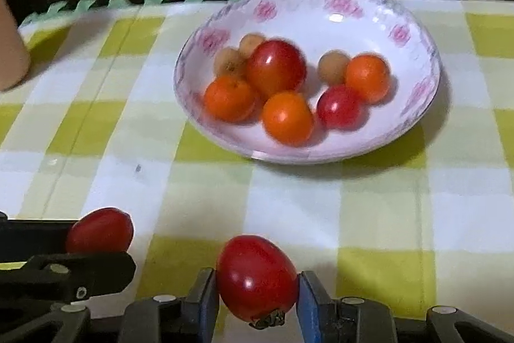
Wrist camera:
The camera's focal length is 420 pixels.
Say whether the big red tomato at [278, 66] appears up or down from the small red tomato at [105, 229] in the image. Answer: up
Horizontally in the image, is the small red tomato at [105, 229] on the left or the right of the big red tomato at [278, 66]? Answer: left
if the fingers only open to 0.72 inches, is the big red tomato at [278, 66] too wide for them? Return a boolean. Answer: true
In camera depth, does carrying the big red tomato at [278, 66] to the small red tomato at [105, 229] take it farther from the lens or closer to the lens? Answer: closer
